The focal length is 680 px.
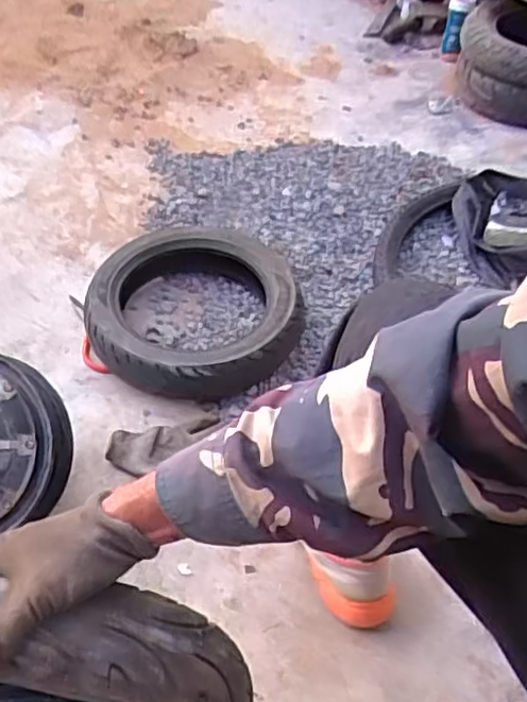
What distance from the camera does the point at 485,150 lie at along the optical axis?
155.6 centimetres

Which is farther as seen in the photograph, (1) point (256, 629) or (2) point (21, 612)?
(1) point (256, 629)

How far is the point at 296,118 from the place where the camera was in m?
1.664

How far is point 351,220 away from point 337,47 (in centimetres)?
75.7

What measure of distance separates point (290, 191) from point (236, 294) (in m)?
0.323

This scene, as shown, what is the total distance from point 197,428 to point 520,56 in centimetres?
110.3

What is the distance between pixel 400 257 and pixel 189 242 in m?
0.387

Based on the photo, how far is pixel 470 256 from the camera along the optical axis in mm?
1282

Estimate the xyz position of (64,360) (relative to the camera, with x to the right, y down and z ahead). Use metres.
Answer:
(-0.339, 0.016, 1.125)

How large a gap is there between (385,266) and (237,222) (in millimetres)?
309

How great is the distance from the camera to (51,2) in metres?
1.989

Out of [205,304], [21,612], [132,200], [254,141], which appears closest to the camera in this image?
[21,612]

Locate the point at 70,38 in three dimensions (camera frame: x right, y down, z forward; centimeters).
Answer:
(-52.8, -84.9, 184.9)

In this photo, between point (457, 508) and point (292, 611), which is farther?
point (292, 611)

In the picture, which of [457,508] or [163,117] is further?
[163,117]

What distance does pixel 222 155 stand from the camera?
1.565 meters

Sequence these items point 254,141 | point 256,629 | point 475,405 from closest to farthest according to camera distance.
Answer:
point 475,405 < point 256,629 < point 254,141

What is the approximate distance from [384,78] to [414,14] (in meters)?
0.249

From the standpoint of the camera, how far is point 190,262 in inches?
48.85

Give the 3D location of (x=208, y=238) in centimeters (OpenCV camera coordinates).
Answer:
(-10.1, -20.1, 122.6)

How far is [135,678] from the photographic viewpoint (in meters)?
0.467

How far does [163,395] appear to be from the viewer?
3.469ft

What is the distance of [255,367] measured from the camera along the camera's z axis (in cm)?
105.8
